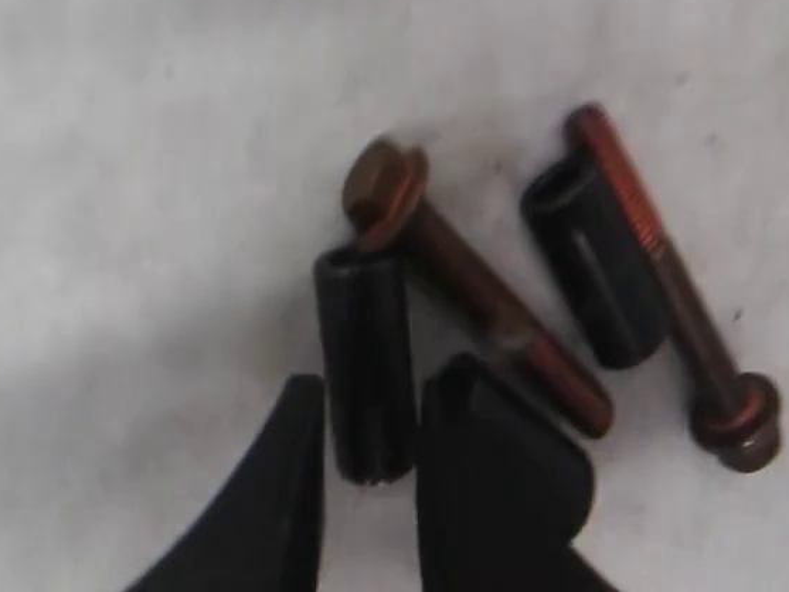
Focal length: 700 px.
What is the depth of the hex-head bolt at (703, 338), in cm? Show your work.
Actual size ≈ 8.0 cm
Edge pixels: (608, 116), (759, 468)
Size in pixels = √((759 - 608)² + (468 - 116)²) = 383 px
Distance from the camera = focal length · actual size / size in pixels = 700 · 8.0 / 383 = 14.6 cm
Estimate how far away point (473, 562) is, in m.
0.081
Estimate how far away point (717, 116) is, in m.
0.139
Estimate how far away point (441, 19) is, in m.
0.125
